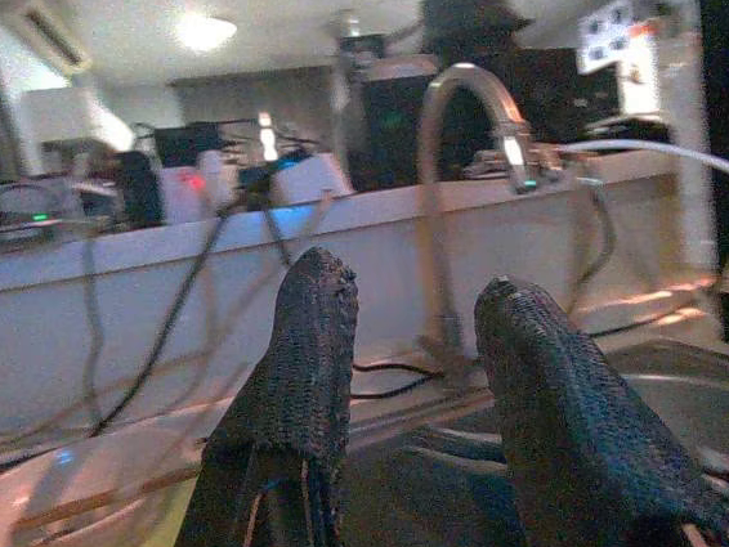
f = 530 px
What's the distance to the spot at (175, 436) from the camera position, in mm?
The distance between the lens and the spot at (175, 436) is 420 mm.
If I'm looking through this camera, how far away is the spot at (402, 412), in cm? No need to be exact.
The range from the camera to the spot at (402, 412) is 54 cm.
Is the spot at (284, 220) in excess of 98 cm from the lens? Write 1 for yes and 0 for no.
0
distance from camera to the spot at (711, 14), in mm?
The camera sees the spot at (711, 14) at a depth of 509 mm.
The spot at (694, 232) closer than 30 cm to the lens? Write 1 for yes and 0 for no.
0
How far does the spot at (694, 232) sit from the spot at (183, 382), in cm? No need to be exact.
The distance from the spot at (183, 382) to the spot at (694, 232) is 59 cm.
